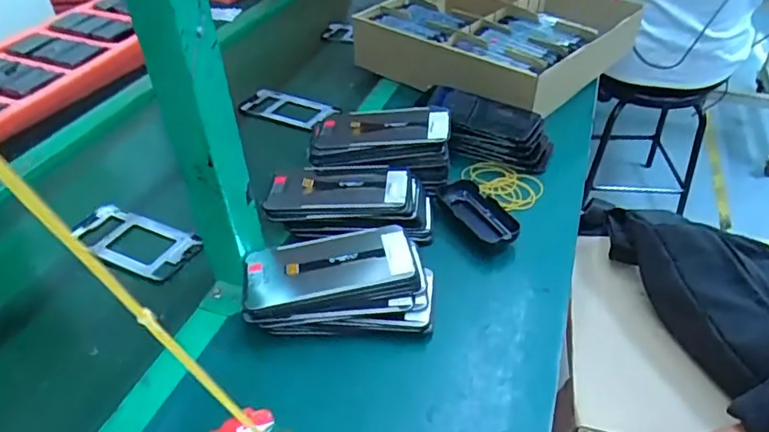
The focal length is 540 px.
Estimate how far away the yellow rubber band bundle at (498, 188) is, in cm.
67.5
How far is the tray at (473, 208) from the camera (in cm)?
61.9
